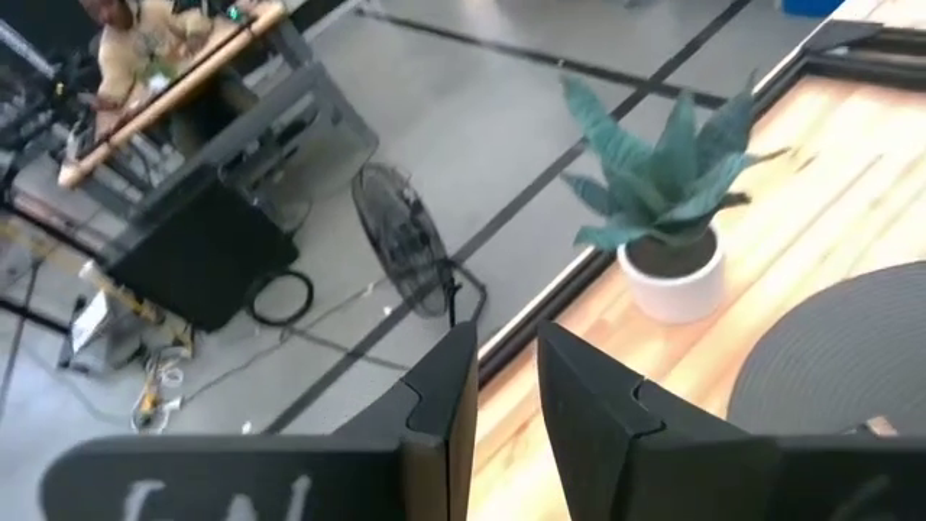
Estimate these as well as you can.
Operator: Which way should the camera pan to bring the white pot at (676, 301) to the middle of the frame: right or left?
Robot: Right.
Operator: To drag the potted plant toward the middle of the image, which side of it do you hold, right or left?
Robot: Left.
